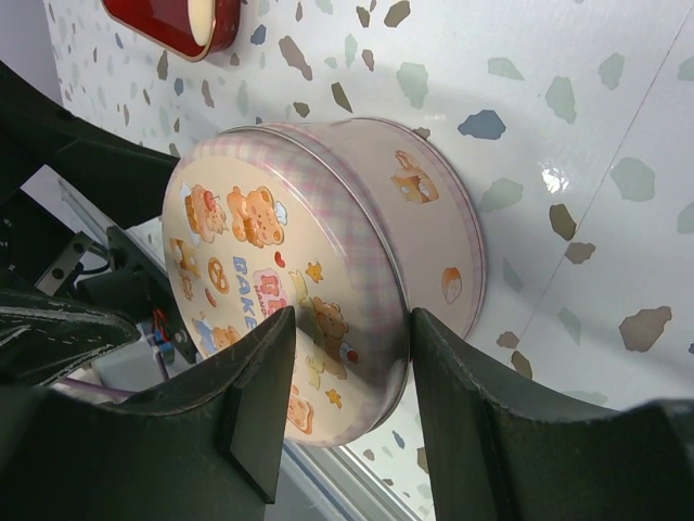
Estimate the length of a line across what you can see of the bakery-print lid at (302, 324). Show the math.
Actual span: about 12.8 cm
Endpoints: (215, 139), (356, 437)
Span in the image = sqrt((356 - 215)^2 + (437 - 139)^2) = 330 px
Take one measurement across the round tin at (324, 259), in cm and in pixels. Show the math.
Actual span: about 10.9 cm
Endpoints: (204, 142), (406, 339)
Span in the image = sqrt((406 - 204)^2 + (339 - 142)^2) = 282 px
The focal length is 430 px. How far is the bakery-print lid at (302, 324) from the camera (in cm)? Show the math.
Depth = focal length * actual span / span in the image = 430 * 12.8 / 330 = 16.7 cm
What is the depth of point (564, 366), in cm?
17.2
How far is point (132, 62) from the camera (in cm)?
35.9
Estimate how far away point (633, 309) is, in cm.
14.8
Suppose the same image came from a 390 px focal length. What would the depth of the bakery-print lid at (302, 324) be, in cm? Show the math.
Depth = focal length * actual span / span in the image = 390 * 12.8 / 330 = 15.1 cm
